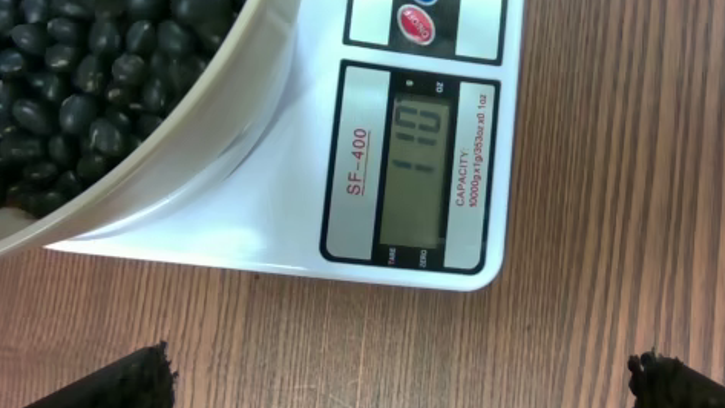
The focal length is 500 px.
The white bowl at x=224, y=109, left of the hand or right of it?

Left

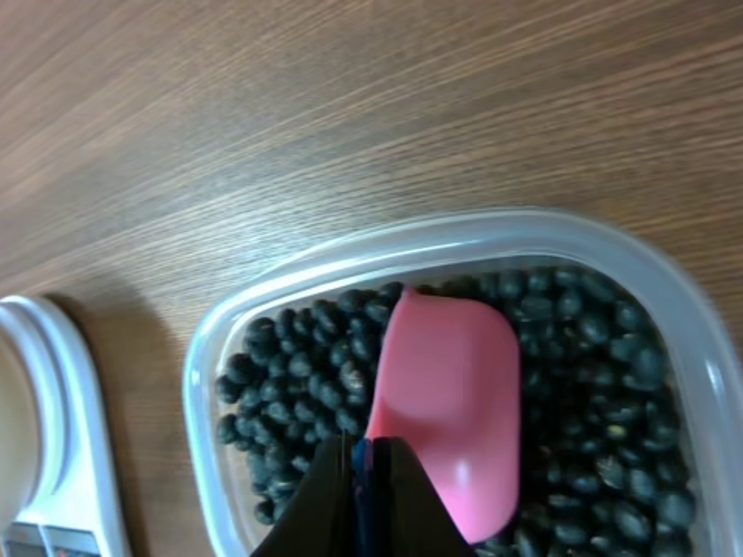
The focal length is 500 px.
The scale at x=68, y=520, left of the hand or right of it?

Left

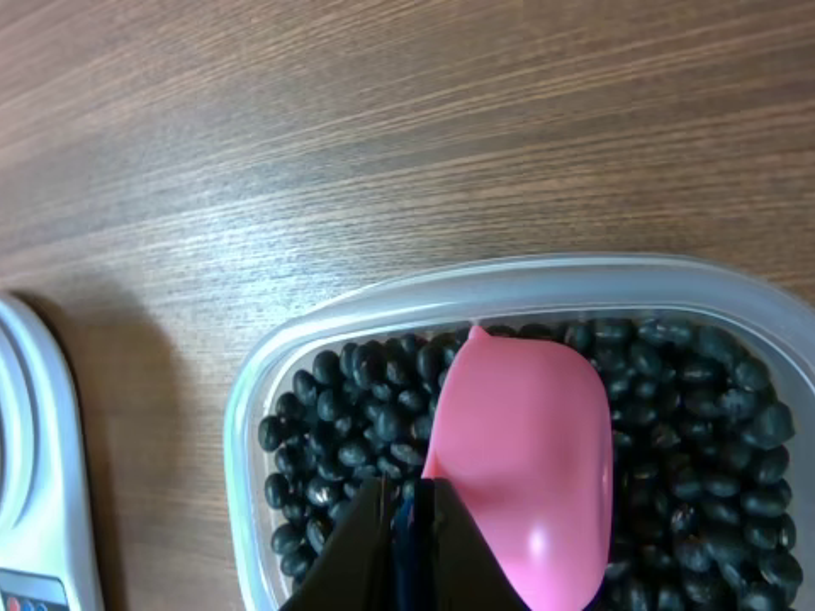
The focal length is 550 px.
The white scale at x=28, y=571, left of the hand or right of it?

Left

